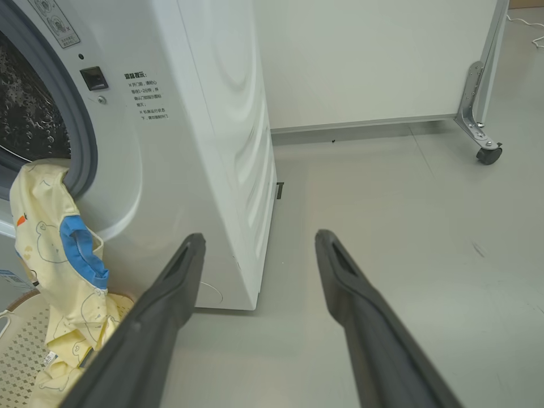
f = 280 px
Estimate the distance between the camera and the castor @ x=488, y=153. Answer in centimetres.
Answer: 80.3 centimeters
how far away is the spot at x=292, y=137 from the castor @ x=488, y=153
Answer in centimetres.
Answer: 60.5 centimeters
Could you estimate how far the spot at x=110, y=46 is from the camera (centimetres)?
Answer: 23.5 centimeters
I'm trying to figure out if the spot at x=239, y=30 or the spot at x=292, y=137 is closer to the camera. Which?
Answer: The spot at x=239, y=30
How much farther from the camera is the spot at x=282, y=140 than the spot at x=118, y=274 (centimetres)?
Answer: 55.3 centimeters
Tell me how far into the scene the spot at x=222, y=215 sits, measured from the camera. Answer in centimetres.
Answer: 36.8 centimeters
